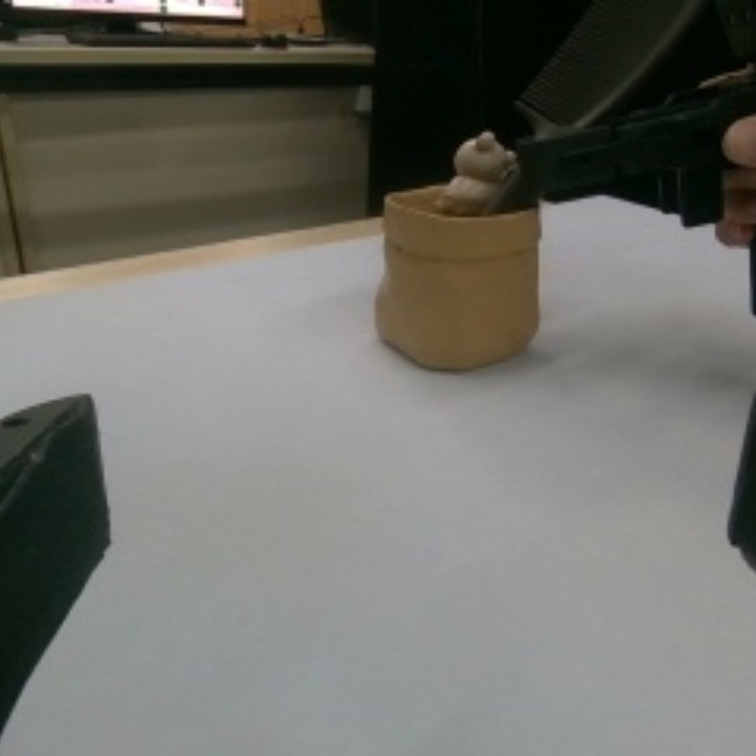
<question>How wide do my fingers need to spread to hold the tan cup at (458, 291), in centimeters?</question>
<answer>roughly 7.5 centimeters</answer>
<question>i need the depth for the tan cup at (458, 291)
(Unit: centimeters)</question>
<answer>roughly 31.7 centimeters</answer>
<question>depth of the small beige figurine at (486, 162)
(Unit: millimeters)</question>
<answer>roughly 340 millimeters</answer>
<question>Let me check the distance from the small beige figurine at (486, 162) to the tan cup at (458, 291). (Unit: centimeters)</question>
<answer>roughly 7.4 centimeters</answer>
